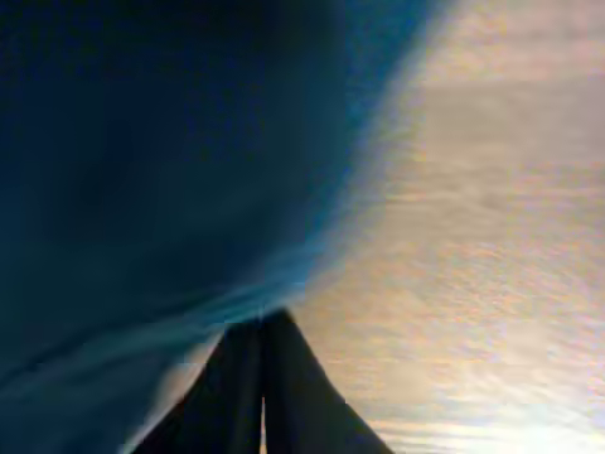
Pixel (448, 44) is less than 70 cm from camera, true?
Yes
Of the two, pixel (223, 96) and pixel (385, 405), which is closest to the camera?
Pixel (385, 405)
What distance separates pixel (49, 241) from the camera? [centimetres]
Approximately 28.0 cm
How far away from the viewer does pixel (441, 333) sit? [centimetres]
Approximately 26.7 cm
